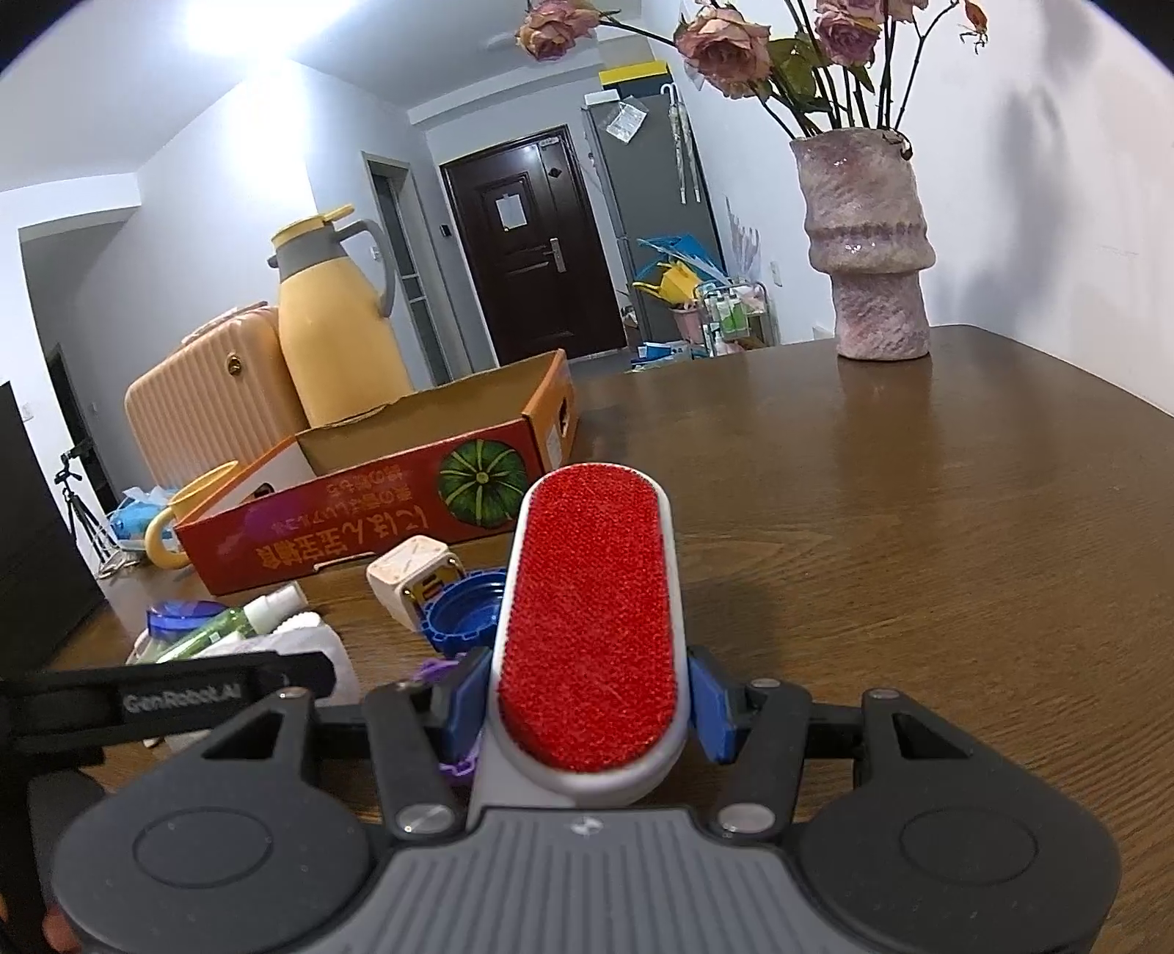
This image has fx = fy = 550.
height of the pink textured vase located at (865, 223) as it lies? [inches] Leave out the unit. 8.8
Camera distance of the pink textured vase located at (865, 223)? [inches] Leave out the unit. 15.7
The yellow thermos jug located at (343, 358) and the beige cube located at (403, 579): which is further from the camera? yellow thermos jug
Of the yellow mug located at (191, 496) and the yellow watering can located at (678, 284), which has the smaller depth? yellow mug
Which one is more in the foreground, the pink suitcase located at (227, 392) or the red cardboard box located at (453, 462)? red cardboard box
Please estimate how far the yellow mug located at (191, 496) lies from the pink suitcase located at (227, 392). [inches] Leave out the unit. 7.3
